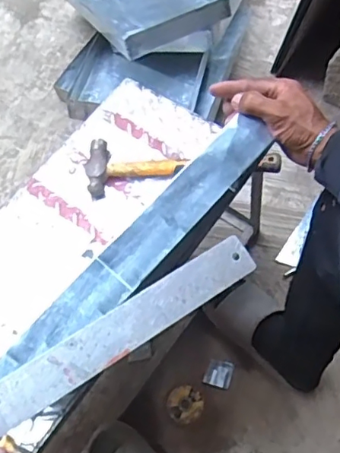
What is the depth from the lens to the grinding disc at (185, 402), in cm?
99.1
